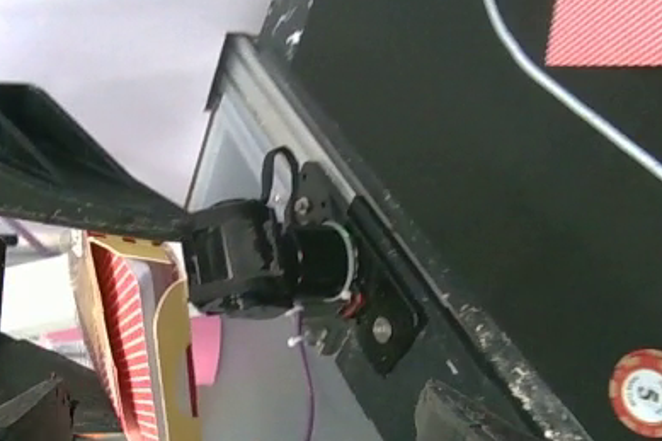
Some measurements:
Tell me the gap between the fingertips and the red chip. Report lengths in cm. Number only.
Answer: 26.5
